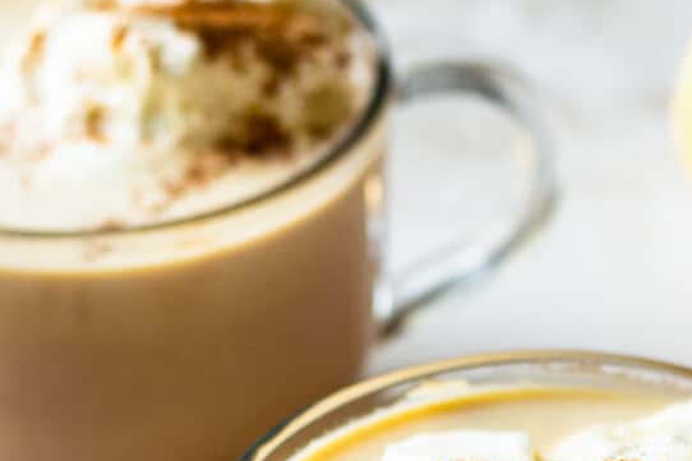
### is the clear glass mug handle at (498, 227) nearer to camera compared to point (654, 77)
yes

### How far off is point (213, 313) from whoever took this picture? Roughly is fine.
About 0.53 metres.

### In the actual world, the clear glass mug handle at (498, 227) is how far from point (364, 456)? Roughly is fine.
Just about 0.15 metres.

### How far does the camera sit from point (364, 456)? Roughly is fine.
0.46 metres, roughly.

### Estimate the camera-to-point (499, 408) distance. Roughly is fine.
Maybe 0.47 metres.

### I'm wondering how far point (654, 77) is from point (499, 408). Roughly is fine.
Straight line: 0.25 metres.

